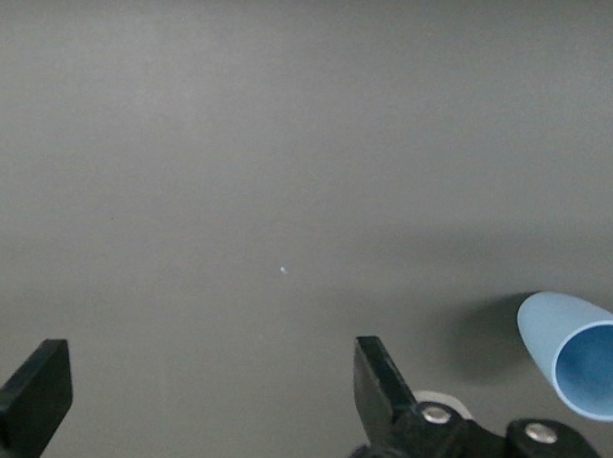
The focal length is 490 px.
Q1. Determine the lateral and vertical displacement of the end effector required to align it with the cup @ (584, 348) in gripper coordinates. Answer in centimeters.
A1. It's 32.2 centimeters right and 11.1 centimeters down in the gripper's frame.

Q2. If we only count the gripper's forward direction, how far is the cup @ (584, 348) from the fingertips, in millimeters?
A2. Around 269 millimeters forward.

